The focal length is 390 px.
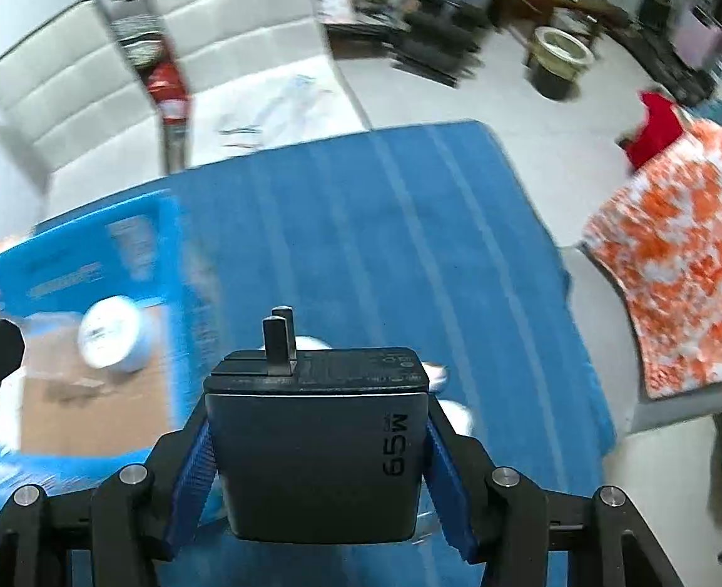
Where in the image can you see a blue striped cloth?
(384, 224)

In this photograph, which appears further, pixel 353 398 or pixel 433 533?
pixel 433 533

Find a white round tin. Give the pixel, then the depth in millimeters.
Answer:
(111, 335), 294 millimeters

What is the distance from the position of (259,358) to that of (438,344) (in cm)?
24.6

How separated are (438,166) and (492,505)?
0.381 m

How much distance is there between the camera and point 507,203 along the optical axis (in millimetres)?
383

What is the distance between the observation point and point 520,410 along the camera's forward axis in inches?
12.30

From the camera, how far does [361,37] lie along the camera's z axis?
1.477 meters

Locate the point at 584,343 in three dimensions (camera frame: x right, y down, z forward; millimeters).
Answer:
(410, 88, 619)

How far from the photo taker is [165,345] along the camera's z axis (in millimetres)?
329

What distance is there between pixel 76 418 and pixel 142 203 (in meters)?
0.241

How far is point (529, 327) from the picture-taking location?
338 millimetres

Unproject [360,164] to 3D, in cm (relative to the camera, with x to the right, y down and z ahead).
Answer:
(0.1, -13.9, 40.2)

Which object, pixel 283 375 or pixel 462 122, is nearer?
pixel 283 375

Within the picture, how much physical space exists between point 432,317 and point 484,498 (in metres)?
0.277

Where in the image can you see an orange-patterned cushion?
(709, 250)

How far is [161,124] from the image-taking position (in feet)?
2.837

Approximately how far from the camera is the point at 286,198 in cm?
39.0

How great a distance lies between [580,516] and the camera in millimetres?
65

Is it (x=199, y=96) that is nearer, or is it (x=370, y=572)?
(x=370, y=572)
